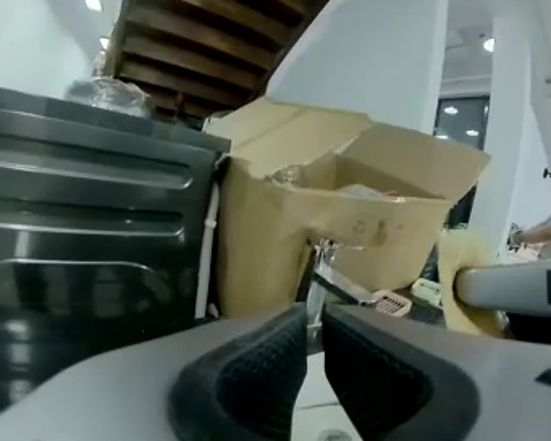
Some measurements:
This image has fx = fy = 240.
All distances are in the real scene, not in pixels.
* **distance between point <151, 75> and point <504, 75>:** 2508 mm
* **sensor-to-point <151, 75> distance:** 1626 mm
* **point <286, 239> range from camera:** 407 mm
* **range to point <513, 110>:** 927 mm
* **point <430, 55> z distance from camera:** 720 mm
* **point <504, 75> depth estimate:** 935 mm
* **straight-line distance point <513, 110> to point <104, 310>:** 1930 mm
* **point <432, 67> range from camera:** 727 mm
